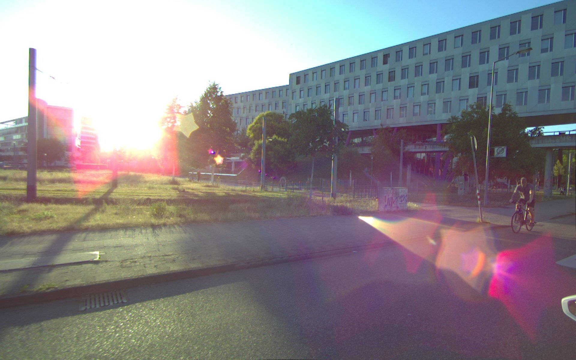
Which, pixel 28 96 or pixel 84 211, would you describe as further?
pixel 28 96

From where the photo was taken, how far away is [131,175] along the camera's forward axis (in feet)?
113

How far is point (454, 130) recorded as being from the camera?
24797 millimetres

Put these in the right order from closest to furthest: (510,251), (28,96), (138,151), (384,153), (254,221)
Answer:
(510,251), (254,221), (28,96), (384,153), (138,151)

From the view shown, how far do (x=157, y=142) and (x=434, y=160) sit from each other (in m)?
48.1

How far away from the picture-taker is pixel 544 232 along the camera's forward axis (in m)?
9.30

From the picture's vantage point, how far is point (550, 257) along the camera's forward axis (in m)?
6.11

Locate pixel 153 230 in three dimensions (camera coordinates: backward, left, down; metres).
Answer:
(-6.71, 3.10, 1.06)

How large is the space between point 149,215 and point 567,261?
32.4ft

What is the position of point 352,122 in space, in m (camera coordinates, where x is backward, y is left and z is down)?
(-67.47, -14.12, -13.05)

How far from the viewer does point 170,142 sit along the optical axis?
3365 centimetres

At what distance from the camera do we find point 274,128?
61370 mm

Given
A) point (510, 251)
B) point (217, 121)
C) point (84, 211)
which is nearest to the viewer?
point (510, 251)

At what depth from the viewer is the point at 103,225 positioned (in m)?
6.95

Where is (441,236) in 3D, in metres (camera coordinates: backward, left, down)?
(-8.28, -4.25, 1.46)

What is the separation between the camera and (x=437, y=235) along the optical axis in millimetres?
8253

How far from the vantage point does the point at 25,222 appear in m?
6.87

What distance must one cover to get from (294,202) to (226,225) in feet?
19.0

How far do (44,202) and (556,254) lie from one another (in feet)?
55.1

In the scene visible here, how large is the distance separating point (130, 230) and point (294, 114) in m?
8.16

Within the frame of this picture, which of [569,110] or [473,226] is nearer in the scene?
[473,226]

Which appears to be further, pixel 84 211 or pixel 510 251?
pixel 84 211

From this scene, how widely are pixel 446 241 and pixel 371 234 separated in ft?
6.34
